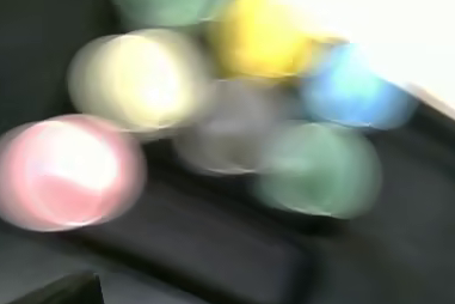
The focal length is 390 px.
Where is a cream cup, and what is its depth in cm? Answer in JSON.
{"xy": [135, 80], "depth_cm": 29.2}
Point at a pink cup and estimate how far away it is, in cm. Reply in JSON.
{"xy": [65, 172], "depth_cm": 27.0}
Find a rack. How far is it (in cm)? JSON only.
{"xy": [214, 248], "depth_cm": 37.0}
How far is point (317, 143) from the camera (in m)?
0.328
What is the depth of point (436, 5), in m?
0.298
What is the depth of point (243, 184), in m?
0.389
